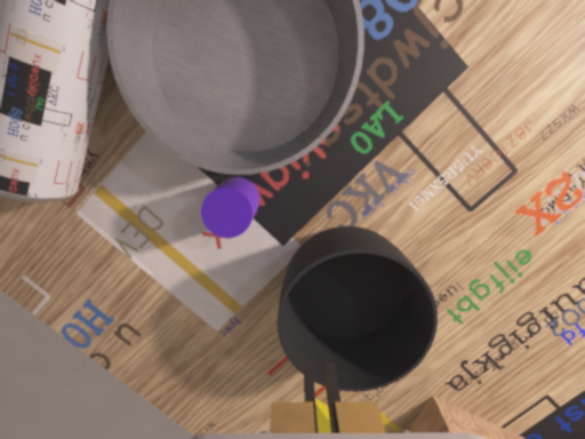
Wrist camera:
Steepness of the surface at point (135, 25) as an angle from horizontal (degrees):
78
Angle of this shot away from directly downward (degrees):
16
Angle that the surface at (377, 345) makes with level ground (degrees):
86
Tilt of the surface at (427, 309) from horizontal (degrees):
89
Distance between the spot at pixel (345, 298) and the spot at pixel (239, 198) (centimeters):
11.3
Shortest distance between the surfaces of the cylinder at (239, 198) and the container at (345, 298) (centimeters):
3.7
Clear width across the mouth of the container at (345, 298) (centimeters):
9.0
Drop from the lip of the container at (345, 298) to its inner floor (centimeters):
5.1
